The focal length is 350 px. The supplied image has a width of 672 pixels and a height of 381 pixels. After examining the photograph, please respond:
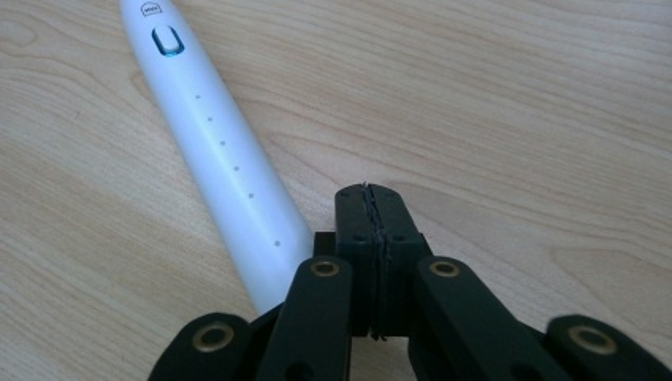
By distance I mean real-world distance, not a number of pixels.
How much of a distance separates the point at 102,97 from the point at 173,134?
43mm

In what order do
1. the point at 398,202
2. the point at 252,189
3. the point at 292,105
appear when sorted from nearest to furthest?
the point at 398,202 → the point at 252,189 → the point at 292,105

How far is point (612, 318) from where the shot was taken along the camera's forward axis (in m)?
0.110

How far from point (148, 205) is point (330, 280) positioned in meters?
0.091

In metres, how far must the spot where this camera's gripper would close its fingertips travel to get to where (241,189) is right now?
0.040

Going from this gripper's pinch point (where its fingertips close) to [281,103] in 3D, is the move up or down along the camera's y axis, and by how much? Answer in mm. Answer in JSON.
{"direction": "up", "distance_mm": 41}

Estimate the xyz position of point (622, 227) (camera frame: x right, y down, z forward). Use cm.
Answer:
(10.0, 1.3, 11.9)

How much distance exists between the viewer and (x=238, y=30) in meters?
0.152

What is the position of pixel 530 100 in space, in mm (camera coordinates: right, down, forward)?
(78, -36, 137)

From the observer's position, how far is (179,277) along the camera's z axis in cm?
11.7

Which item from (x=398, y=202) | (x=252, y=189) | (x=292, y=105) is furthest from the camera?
(x=292, y=105)

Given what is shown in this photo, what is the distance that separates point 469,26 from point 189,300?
0.157m

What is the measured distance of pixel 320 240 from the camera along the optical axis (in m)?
0.087

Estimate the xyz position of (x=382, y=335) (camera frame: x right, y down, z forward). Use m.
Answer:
(0.011, 0.033, 0.078)

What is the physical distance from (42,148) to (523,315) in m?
0.187

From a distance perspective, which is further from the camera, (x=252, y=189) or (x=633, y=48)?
(x=633, y=48)

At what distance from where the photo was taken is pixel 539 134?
13.2cm

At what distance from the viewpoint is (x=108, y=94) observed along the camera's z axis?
14.3cm

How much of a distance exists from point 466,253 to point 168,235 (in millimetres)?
105

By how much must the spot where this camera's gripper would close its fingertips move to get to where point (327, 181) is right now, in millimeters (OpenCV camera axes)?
(-12, -10, 15)

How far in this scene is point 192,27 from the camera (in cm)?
15.4

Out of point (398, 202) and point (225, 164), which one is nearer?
point (398, 202)

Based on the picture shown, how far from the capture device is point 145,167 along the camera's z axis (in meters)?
0.131

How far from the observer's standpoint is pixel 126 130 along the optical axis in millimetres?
137

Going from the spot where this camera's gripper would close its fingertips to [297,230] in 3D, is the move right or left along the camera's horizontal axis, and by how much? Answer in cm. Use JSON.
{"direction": "left", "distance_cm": 1.9}

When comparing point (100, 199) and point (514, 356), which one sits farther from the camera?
point (100, 199)
